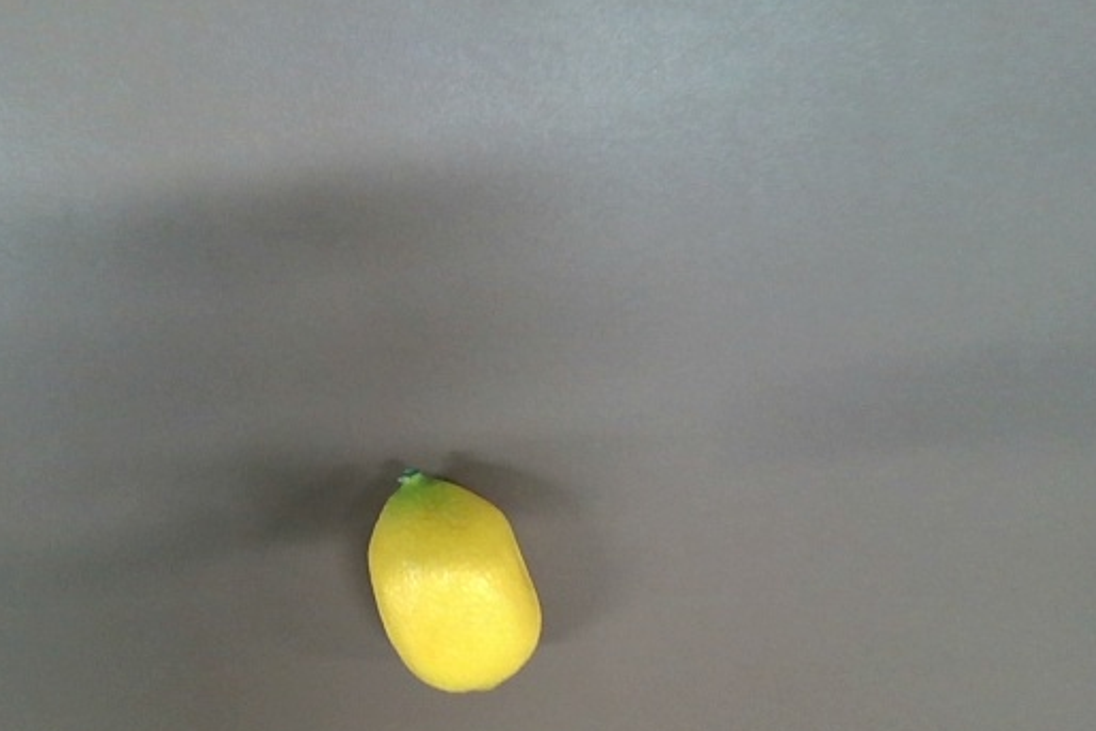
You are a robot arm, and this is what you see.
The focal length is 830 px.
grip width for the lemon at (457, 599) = 56 mm
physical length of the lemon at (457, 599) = 88 mm
